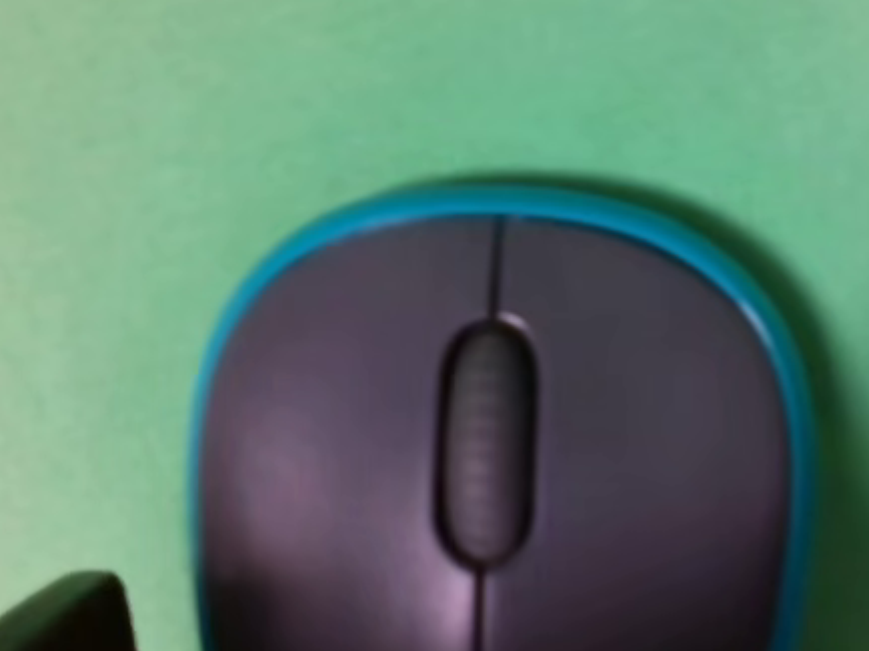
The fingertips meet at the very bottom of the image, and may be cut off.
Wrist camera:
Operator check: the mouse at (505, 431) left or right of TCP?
Left.
